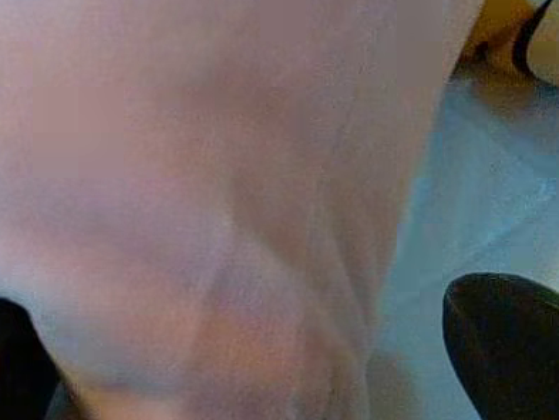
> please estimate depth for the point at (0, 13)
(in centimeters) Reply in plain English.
The estimated depth of the point at (0, 13) from the camera is 7.7 centimeters.
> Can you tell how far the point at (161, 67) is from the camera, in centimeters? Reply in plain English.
The camera is separated from the point at (161, 67) by 7.5 centimeters.
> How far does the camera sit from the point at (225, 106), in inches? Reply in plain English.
Seen from the camera, the point at (225, 106) lies at a depth of 3.1 inches.
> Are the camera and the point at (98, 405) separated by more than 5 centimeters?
Yes.
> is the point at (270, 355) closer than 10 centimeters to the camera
Yes.
